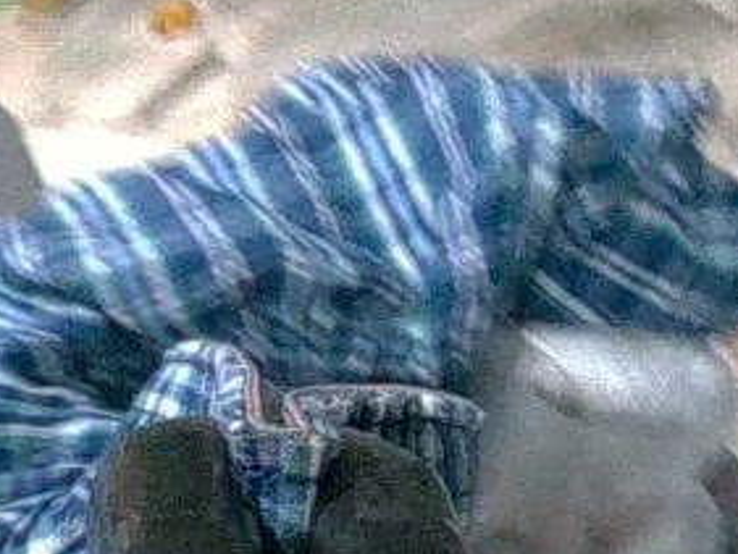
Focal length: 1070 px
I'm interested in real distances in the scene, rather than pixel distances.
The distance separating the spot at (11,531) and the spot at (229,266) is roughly 3.2 in.
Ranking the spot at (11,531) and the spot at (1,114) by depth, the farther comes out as the spot at (1,114).
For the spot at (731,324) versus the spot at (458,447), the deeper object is the spot at (731,324).
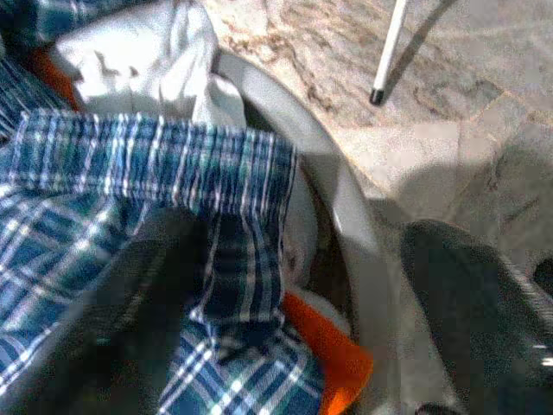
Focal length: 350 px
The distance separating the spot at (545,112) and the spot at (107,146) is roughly 32.2 in.
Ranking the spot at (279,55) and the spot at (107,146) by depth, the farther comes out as the spot at (279,55).
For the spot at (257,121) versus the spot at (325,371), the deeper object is the spot at (257,121).
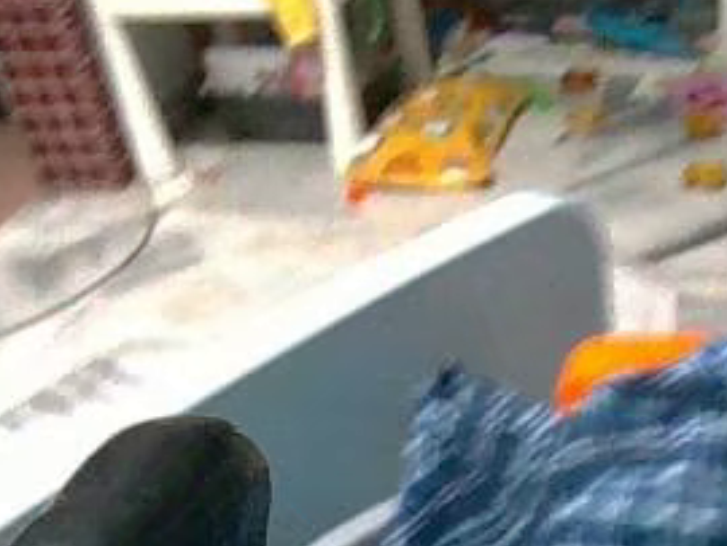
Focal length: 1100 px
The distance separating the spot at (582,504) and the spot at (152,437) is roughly 9.4 in.
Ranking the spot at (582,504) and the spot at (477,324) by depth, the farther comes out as the spot at (477,324).
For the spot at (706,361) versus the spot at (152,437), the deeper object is the spot at (706,361).
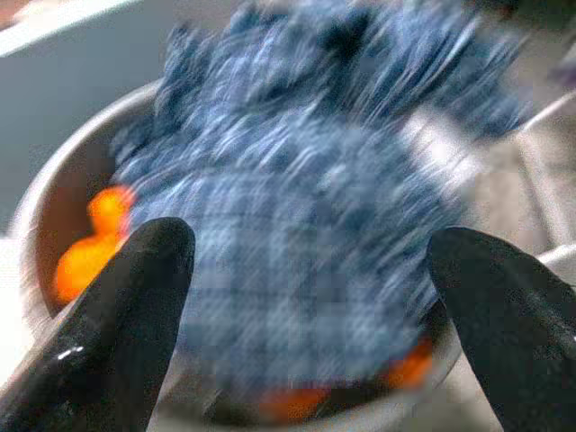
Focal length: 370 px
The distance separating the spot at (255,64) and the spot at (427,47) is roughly 4.4 in.
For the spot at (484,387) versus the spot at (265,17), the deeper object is the spot at (265,17).
